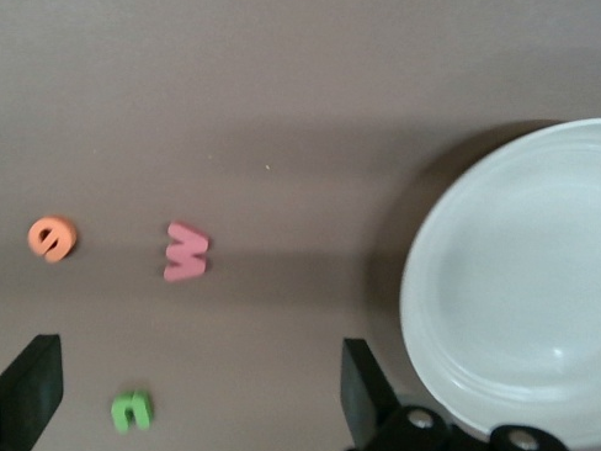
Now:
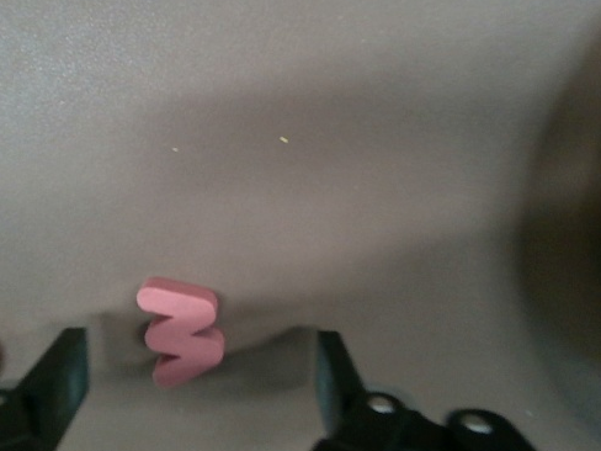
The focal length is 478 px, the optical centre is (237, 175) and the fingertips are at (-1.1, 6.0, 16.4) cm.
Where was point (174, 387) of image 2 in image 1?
[172, 282]
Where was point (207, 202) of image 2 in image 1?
[219, 188]
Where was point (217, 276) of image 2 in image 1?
[213, 228]
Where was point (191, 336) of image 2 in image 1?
[191, 256]
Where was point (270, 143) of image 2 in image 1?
[260, 167]
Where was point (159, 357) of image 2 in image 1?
[168, 263]
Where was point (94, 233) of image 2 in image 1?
[152, 188]
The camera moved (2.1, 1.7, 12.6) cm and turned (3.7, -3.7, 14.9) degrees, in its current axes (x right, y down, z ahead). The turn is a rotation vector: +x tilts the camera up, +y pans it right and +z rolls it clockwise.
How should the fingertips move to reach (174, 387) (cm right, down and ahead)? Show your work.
Same point in image 1: (172, 282)
Lens distortion: small
With the camera's turn undone = (172, 282) rotated by (-3.7, 3.7, -14.9) degrees = (236, 323)
Disparity in y = 323 - 387 = -64 px
Pixels from centre = 323 - 175 = 148 px
Depth = (focal length · move down - pixels from centre · move ahead) / disparity = (478 · 1.7 - 148 · 12.6) / (-64) = (812.6 - 1864.8) / (-64) = -1052.2 / (-64) = 16.4 cm
Right of the camera = (x - centre x) · depth / focal length = (174 - 237) · 16.4 / 478 = -2.2 cm
Down from the camera = (y - centre y) · depth / focal length = (387 - 175) · 16.4 / 478 = 7.3 cm
From the fingertips = (right, down, depth) - fingertips = (-2.2, 7.3, 16.4) - (-1.1, 6.0, 16.4) = (-1.1, 1.3, 0.0) cm
Is that point where the fingertips would close? maybe
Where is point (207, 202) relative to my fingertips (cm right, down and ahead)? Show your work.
Same point in image 1: (219, 188)
Lens distortion: small
With the camera's turn undone = (219, 188) rotated by (-3.7, 3.7, -14.9) degrees = (258, 219)
Disparity in x = 258 - 207 = 51 px
Pixels from centre = 258 - 237 = 21 px
Depth = (focal length · move right - pixels from centre · move ahead) / disparity = (478 · 2.1 - 21 · 12.6) / 51 = (1003.8 - 264.6) / 51 = 739.2 / 51 = 14.5 cm
Right of the camera = (x - centre x) · depth / focal length = (207 - 237) · 14.5 / 478 = -0.9 cm
Down from the camera = (y - centre y) · depth / focal length = (202 - 175) · 14.5 / 478 = 0.8 cm
From the fingertips = (right, down, depth) - fingertips = (-0.9, 0.8, 14.5) - (-1.1, 6.0, 16.4) = (0.2, -5.2, -1.9) cm
Is that point where the fingertips would close? no
